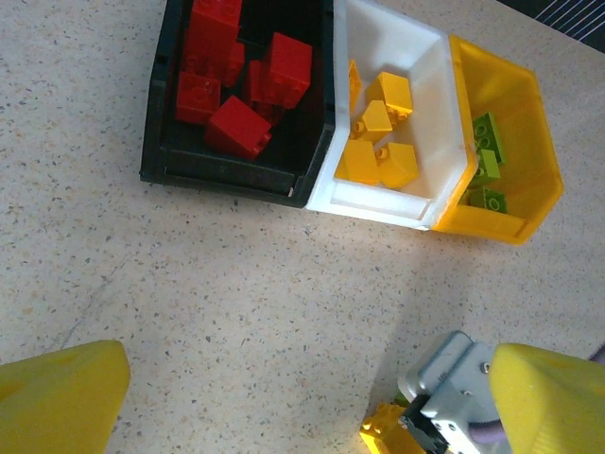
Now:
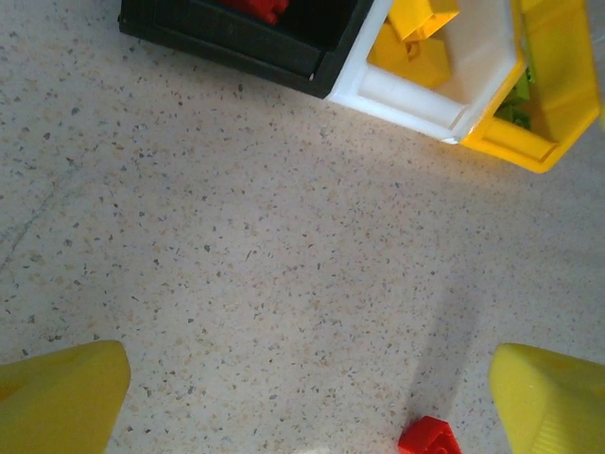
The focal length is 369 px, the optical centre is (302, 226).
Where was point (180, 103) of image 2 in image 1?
[187, 222]
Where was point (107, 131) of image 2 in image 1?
[131, 251]
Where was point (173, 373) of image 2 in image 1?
[179, 447]
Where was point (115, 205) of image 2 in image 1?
[136, 309]
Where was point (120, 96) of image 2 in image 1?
[141, 223]
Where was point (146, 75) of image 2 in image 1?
[161, 203]
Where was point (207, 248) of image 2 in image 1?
[208, 339]
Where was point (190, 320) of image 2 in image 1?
[193, 400]
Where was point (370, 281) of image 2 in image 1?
[352, 358]
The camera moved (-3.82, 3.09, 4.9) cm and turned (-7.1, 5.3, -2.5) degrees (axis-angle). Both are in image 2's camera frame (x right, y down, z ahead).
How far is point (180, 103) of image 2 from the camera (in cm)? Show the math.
Match in image 1: (187, 222)
Lens distortion: small
Without the rotation = (187, 222) rotated by (7.1, -5.3, 2.5) degrees = (148, 169)
Disparity in y = 169 - 103 = 66 px
Pixels from centre = 169 - 226 = -57 px
Depth = (focal length × move down - pixels from centre × move ahead) / disparity = (369 × 3.09 - (-57) × 4.9) / 66 = (1140.21 - (-279.3)) / 66 = 1419.51 / 66 = 21.5 cm
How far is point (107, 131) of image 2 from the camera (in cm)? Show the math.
Match in image 1: (131, 251)
Lens distortion: small
Without the rotation = (131, 251) rotated by (7.1, -5.3, 2.5) degrees = (87, 197)
Disparity in y = 197 - 131 = 66 px
Pixels from centre = 197 - 226 = -29 px
Depth = (focal length × move down - pixels from centre × move ahead) / disparity = (369 × 3.09 - (-29) × 4.9) / 66 = (1140.21 - (-142.1)) / 66 = 1282.31 / 66 = 19.4 cm
